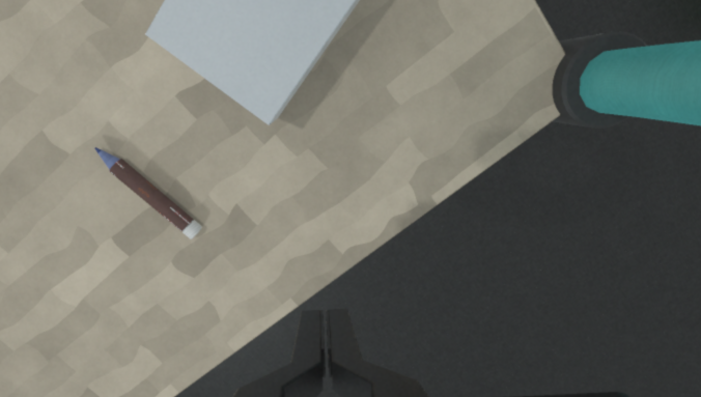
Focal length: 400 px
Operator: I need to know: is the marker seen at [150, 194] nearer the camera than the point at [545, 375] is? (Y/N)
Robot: Y
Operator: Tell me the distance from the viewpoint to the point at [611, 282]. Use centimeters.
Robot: 156.0
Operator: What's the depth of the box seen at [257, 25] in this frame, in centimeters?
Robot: 31.9
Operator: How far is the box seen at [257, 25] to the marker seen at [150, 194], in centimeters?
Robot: 20.8
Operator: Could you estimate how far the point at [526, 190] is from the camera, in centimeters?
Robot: 143.4
